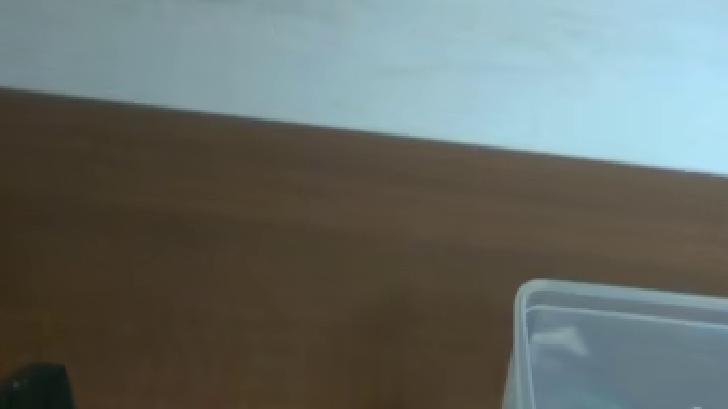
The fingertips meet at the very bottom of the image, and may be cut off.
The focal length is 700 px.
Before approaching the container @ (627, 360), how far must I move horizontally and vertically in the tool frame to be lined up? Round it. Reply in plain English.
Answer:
Shift 12 cm to the right and 22 cm down.
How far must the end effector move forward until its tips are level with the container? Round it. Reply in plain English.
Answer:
24 cm or so.
